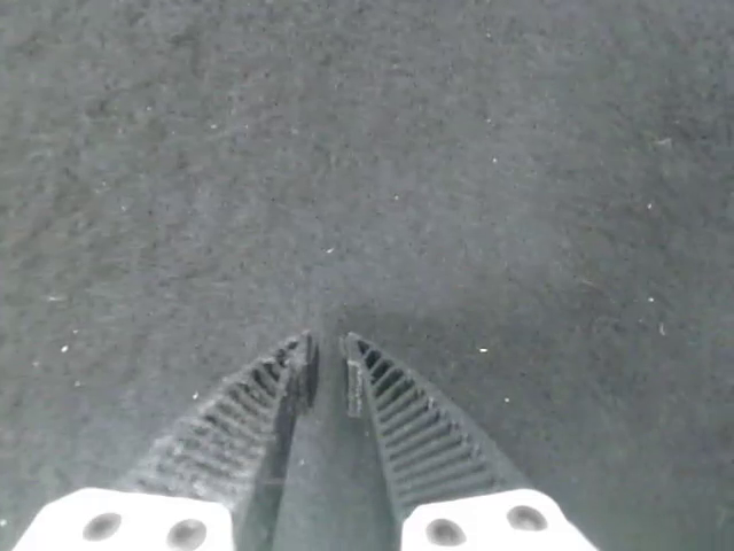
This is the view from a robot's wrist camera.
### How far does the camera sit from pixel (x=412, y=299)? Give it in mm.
136 millimeters.

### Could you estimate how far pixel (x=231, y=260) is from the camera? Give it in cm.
13.6 centimeters.

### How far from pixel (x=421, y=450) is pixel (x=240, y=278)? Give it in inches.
2.6 inches.

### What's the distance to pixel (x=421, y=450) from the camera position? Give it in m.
0.093 meters.

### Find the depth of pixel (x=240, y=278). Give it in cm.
13.5 centimeters.

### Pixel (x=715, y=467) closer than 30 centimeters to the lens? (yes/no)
Yes.

